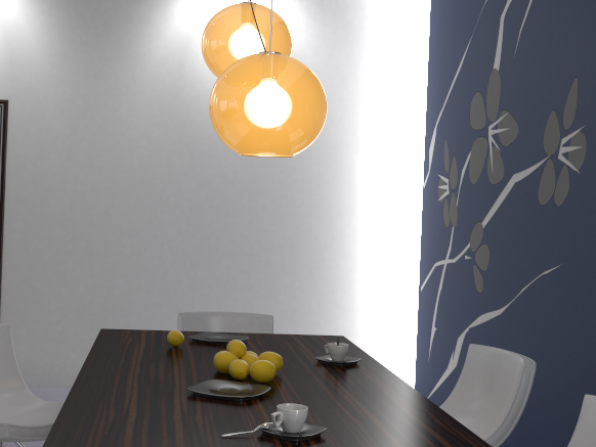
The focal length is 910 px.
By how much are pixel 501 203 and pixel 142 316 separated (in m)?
2.80

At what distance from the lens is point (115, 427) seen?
2339mm

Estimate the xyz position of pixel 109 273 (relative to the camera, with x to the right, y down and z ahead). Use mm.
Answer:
(-1365, 363, 6489)

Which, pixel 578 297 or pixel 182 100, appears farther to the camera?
pixel 182 100

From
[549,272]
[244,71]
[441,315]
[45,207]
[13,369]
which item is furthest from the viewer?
[45,207]

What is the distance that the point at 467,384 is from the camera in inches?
159

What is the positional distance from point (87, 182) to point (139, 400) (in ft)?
13.2

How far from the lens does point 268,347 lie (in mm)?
3811

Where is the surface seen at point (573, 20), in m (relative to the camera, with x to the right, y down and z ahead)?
(1.25, -0.92, 4.22)

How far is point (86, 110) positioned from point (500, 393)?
12.5 ft

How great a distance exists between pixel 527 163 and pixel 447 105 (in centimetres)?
144

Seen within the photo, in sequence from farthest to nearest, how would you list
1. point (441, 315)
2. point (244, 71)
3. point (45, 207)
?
point (45, 207) → point (441, 315) → point (244, 71)

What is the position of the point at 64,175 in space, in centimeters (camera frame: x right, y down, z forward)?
(-168, -35, 643)

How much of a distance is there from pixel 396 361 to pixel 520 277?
226 cm

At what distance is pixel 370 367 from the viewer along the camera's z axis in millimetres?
3441

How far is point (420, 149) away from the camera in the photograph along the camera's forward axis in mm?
6806

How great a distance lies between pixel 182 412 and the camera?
2542 millimetres

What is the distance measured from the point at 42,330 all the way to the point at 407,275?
8.84ft

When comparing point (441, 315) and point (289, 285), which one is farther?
point (289, 285)

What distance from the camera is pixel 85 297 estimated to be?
21.2 feet

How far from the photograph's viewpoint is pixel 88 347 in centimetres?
648

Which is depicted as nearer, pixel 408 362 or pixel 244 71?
pixel 244 71

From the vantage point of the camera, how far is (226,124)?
8.65ft
